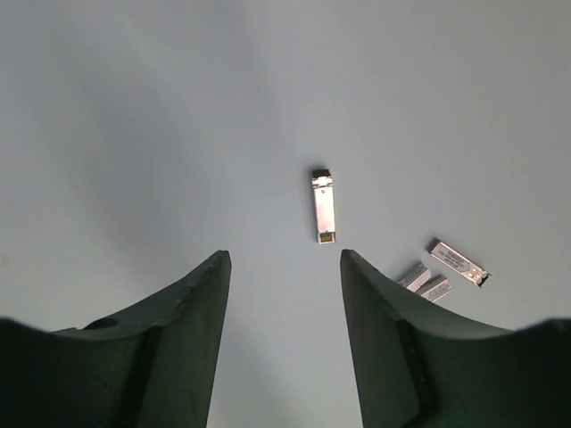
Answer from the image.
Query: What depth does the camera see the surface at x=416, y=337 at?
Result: 6.6 cm
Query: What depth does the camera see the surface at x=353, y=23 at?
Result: 22.2 cm
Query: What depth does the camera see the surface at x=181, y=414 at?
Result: 8.8 cm
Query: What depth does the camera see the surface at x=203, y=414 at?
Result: 11.1 cm
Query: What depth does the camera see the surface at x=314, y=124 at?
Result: 24.1 cm
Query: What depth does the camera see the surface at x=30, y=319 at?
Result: 27.4 cm
